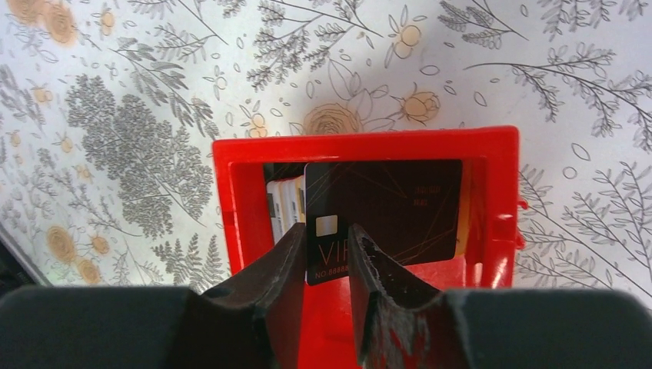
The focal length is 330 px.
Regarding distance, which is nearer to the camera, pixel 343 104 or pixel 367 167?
pixel 367 167

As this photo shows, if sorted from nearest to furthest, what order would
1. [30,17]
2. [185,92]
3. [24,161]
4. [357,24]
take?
1. [357,24]
2. [185,92]
3. [30,17]
4. [24,161]

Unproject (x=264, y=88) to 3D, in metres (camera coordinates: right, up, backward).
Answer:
(-0.042, 0.064, -0.213)

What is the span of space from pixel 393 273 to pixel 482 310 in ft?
0.186

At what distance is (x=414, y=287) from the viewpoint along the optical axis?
0.077 metres

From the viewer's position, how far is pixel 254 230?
0.518 feet

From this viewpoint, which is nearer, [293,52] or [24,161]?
[293,52]

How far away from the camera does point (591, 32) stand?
0.153 metres

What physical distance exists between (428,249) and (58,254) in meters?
0.360

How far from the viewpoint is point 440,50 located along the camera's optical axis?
0.175 m

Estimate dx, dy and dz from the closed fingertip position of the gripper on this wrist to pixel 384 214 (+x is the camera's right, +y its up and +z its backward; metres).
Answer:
(0.027, 0.006, -0.006)

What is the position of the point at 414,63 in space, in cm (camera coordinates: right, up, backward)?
(4.7, 6.8, -18.1)

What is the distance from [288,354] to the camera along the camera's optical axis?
8.0 centimetres

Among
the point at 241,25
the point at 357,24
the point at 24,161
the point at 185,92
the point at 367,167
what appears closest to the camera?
the point at 367,167

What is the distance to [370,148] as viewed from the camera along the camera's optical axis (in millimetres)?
133

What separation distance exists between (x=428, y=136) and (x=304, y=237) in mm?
60

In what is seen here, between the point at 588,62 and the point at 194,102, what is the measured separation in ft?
0.758

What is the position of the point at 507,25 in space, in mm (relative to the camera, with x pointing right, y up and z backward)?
(88, 81, -163)

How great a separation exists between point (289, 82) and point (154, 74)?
10.8 centimetres

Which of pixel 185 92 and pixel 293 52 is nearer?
pixel 293 52

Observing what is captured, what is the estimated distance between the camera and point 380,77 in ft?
0.619

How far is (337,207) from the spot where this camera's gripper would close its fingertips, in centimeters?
1.1

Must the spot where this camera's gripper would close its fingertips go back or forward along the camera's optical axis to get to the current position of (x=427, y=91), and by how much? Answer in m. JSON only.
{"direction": "forward", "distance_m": 0.033}

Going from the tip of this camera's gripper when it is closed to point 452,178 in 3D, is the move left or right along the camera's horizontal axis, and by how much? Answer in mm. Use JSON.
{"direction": "right", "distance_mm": 58}

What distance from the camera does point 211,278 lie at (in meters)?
0.268

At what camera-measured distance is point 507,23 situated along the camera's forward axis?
16.3 centimetres

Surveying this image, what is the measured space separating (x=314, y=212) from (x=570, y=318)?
11.9 cm
